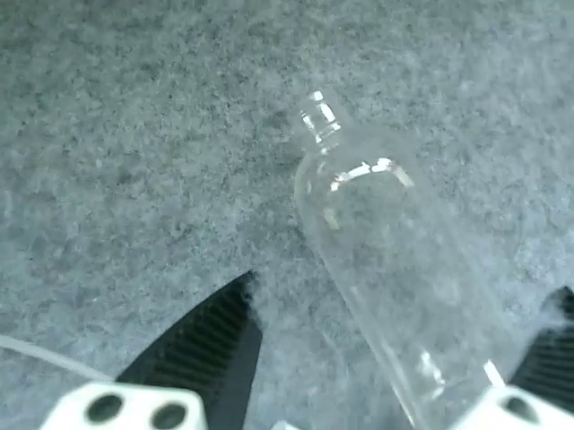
delta depth the spot at (245, 322) vs the spot at (551, 372)?
1) 0.8 centimeters
2) 1.5 centimeters
3) 5.3 centimeters
4) 2.8 centimeters

4

If you stretched a string from the spot at (245, 322) straight to the spot at (99, 139), how long would it be?
1) 8.5 centimeters
2) 5.3 centimeters

1

The spot at (326, 50) is how far from the camera?
1) 15.7 centimeters
2) 7.9 centimeters

1

How far is the spot at (485, 105) from me, looking through this camera?
1) 33.5 centimeters
2) 16.1 centimeters

2

